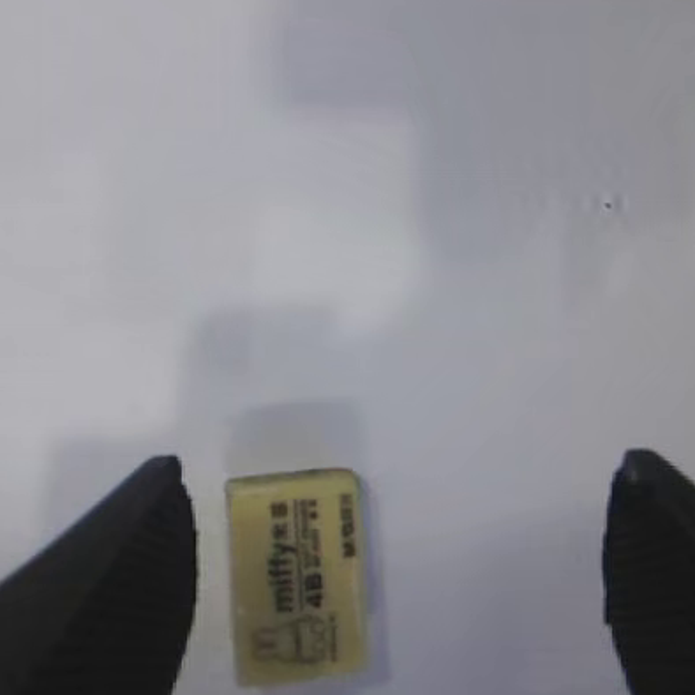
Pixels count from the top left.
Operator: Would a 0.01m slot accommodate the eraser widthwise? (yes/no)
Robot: no
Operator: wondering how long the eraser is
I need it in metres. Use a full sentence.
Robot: Physically, the eraser is about 0.034m in length.
